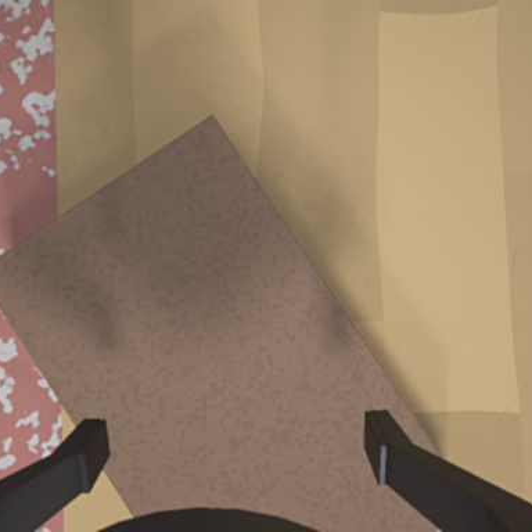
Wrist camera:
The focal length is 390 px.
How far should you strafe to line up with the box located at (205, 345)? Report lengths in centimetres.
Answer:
left by 1.4 cm
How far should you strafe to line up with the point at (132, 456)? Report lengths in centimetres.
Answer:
left by 4.2 cm
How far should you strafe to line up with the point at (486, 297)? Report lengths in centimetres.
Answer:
right by 10.9 cm
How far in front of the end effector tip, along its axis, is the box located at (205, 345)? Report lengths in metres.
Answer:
0.034 m
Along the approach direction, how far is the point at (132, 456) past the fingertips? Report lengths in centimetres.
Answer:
2.4 cm
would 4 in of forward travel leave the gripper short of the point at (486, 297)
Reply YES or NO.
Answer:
NO
